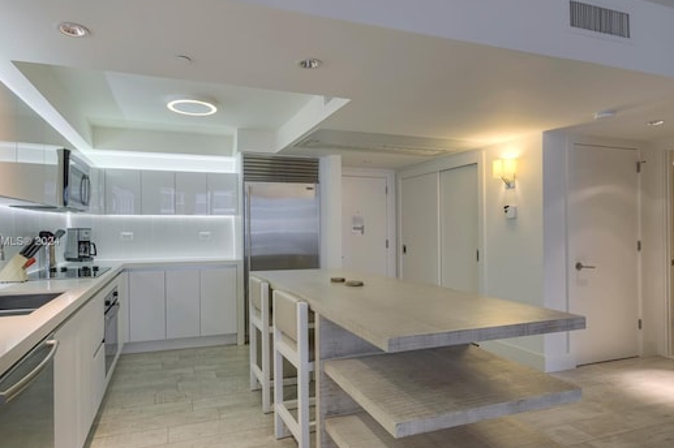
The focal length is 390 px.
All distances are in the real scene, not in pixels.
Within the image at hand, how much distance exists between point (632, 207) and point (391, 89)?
3.26 m

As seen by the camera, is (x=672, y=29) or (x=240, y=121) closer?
(x=672, y=29)

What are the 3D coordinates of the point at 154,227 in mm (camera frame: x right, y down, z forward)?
(-2282, 46, 4772)

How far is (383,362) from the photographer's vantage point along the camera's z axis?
1.79 metres

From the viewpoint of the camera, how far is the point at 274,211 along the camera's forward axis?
469 cm

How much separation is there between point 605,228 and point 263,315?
3.48 metres

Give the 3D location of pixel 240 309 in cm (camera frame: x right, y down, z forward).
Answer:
(-113, 100, 448)

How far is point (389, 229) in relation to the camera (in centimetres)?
600

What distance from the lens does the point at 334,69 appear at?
218 centimetres

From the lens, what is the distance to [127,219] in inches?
182

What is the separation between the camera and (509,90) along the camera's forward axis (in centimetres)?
256

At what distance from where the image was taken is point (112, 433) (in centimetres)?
239

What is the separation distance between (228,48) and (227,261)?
2.96 metres

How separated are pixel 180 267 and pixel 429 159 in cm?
332

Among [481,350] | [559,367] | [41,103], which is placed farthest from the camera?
[559,367]

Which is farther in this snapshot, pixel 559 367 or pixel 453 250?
pixel 453 250

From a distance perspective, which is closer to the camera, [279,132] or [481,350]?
[481,350]

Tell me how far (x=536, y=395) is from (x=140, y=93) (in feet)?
11.4

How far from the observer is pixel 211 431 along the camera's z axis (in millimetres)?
2459

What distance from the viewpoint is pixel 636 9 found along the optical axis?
234cm

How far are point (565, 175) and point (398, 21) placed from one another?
2.77m

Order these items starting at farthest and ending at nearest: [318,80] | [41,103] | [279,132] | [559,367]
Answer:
[279,132]
[559,367]
[41,103]
[318,80]

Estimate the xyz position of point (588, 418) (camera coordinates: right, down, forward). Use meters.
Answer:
(1.71, 1.34, 2.77)
